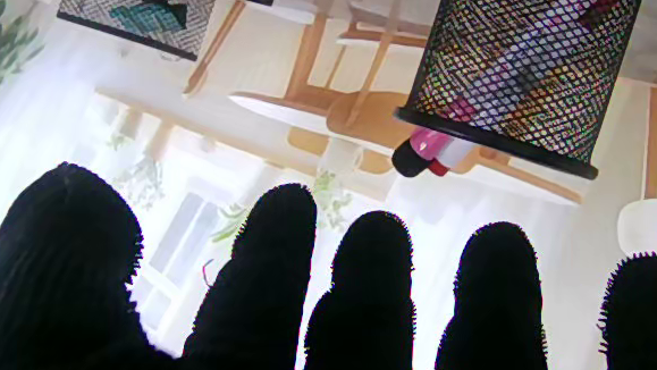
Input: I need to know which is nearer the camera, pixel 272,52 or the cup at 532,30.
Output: The cup at 532,30 is nearer.
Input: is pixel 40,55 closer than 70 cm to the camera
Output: no
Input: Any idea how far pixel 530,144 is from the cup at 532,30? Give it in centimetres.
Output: Straight line: 4.7 cm.
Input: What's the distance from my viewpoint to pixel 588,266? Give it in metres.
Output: Roughly 0.480 m from the viewpoint.
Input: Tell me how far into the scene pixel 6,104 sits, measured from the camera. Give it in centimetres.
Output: Its depth is about 93.3 cm.
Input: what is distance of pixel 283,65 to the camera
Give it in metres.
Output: It's roughly 0.714 m from the lens.
